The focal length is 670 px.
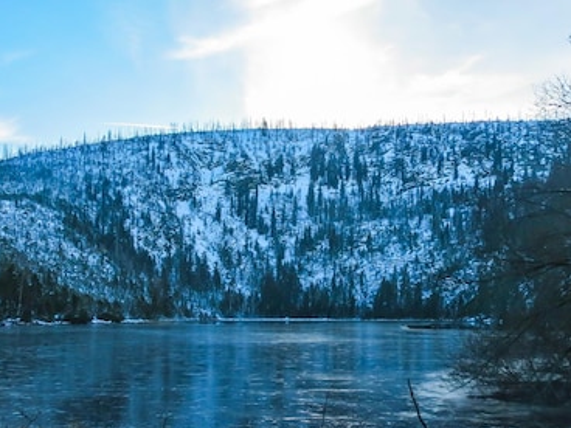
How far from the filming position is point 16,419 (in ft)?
62.6

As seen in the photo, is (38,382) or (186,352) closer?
(38,382)

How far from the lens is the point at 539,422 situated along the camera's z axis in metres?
21.1

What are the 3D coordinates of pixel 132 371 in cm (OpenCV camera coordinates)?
(-800, 824, 3430)

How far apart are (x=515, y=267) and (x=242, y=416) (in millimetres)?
9618

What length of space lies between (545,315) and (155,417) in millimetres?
11667

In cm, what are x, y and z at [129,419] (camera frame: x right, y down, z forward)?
(-475, 626, 1991)

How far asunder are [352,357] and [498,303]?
93.1 ft

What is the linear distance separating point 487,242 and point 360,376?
17.4 metres

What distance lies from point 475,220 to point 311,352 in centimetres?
3238

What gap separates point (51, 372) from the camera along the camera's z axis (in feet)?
107

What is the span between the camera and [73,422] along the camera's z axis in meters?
19.3

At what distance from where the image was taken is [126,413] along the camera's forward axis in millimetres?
21043

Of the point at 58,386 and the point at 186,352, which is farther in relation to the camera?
the point at 186,352

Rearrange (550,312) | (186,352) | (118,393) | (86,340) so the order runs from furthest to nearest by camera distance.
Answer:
1. (86,340)
2. (186,352)
3. (118,393)
4. (550,312)

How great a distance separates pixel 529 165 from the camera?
2515 cm

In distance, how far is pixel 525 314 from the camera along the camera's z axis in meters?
18.5

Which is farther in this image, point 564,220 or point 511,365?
point 511,365

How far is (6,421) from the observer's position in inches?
735

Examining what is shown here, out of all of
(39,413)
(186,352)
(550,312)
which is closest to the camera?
(550,312)

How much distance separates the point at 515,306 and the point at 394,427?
491 centimetres

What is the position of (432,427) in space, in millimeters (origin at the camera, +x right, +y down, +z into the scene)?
(4325, 6329, 19851)

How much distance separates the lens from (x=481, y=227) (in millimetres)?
19232
